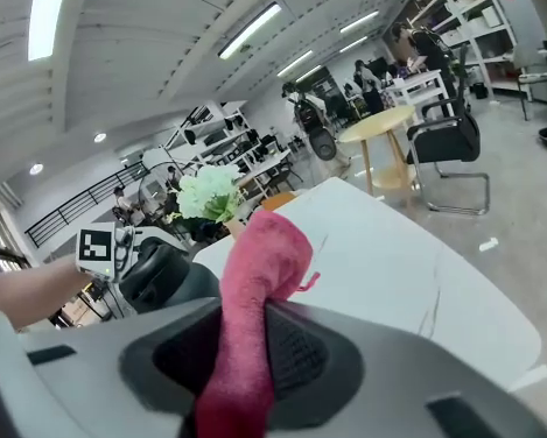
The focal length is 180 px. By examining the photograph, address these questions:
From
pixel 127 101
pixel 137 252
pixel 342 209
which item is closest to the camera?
pixel 137 252

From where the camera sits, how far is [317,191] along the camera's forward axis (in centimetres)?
65.3

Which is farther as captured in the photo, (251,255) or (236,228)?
(236,228)

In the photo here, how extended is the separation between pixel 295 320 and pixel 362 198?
46.1 cm

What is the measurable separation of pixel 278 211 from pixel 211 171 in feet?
1.198

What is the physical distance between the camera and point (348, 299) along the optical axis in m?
0.261

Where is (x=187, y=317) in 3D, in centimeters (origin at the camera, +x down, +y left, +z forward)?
(4.6, 3.8, 6.9)

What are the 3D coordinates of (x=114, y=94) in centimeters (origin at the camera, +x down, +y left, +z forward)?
(-181.8, 222.3, 156.3)

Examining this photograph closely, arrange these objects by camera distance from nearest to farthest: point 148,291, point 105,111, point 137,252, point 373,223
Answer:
point 148,291 < point 137,252 < point 373,223 < point 105,111

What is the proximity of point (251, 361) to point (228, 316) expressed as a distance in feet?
0.094

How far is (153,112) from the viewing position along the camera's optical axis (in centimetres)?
241.7

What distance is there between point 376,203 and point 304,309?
1.352 feet

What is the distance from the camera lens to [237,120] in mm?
3424

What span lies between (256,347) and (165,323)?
4.9cm

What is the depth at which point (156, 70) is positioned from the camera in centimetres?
178.9

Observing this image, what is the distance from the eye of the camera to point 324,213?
0.507 metres

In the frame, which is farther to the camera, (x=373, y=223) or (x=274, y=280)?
(x=373, y=223)

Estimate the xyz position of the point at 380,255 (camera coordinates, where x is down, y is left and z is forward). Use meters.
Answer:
(0.065, -0.190, 0.293)

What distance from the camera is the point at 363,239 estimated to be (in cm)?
34.8

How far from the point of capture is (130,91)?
175.5cm

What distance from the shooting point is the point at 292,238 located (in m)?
0.117

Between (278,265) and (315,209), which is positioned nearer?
(278,265)

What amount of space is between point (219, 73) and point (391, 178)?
13.612 feet
